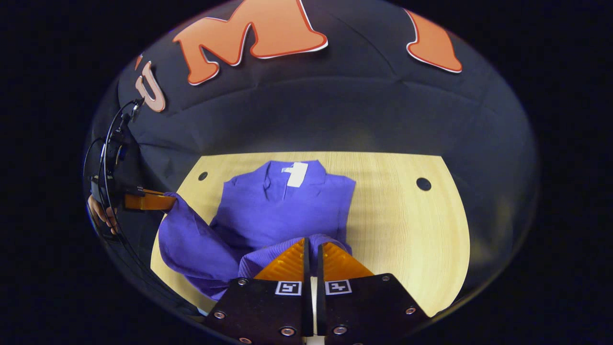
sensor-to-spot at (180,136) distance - 48.2 centimeters
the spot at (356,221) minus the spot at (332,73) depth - 10.9 centimeters
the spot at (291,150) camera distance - 57.0 centimeters
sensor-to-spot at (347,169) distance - 48.7 centimeters
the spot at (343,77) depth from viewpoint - 25.4 centimeters
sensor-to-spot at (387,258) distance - 27.0 centimeters
